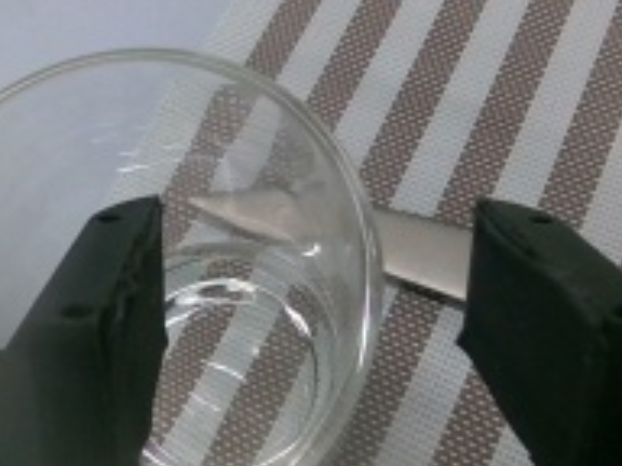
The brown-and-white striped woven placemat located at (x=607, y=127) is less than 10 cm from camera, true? no
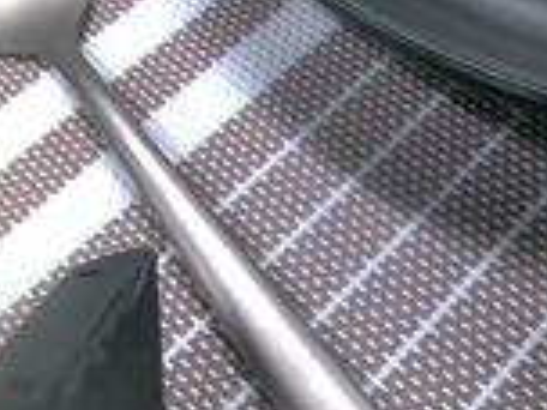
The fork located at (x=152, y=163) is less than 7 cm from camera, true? no
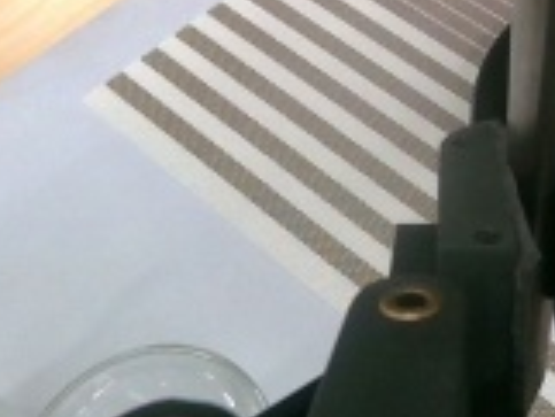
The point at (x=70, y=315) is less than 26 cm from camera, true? no
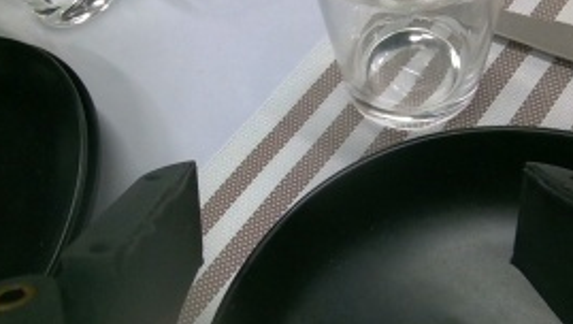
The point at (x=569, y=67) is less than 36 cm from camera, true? yes
